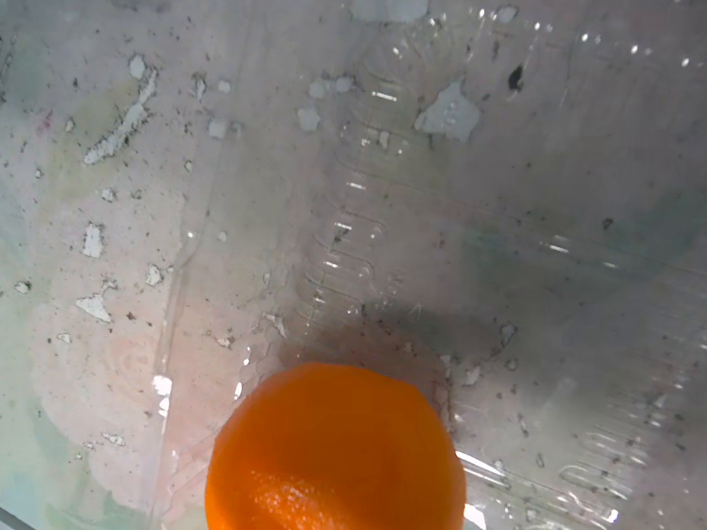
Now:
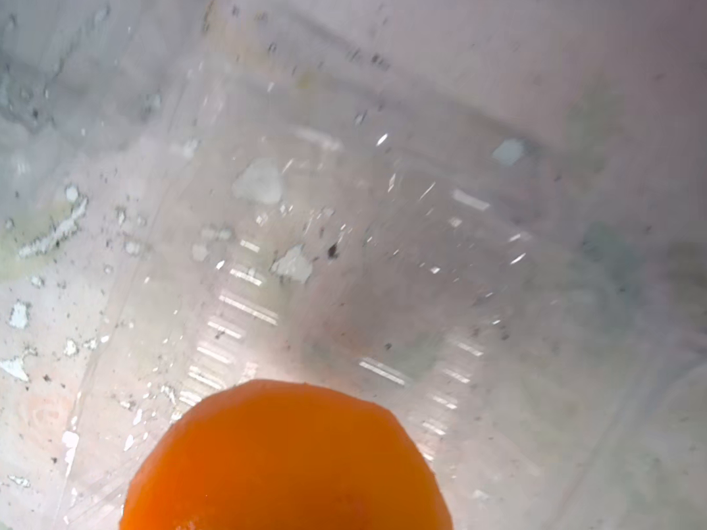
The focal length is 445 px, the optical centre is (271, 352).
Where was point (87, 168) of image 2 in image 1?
[153, 26]
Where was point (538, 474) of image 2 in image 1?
out of view
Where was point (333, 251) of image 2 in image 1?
[516, 80]
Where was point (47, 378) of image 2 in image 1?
[130, 316]
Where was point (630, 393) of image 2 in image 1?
out of view
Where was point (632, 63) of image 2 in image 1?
out of view
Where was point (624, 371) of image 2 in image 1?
out of view
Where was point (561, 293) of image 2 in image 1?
out of view
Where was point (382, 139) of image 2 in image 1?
out of view
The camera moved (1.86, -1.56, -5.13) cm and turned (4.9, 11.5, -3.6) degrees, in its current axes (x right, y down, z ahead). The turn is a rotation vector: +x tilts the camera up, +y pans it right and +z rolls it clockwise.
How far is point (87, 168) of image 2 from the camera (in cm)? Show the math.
Match in image 1: (153, 26)
Lens distortion: small, but non-square pixels can throw off triangulation
Depth by eye ≈ 19.7 cm
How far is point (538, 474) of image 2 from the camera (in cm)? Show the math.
Match in image 1: out of view, so can't triangulate
Depth by eye ≈ 19.9 cm
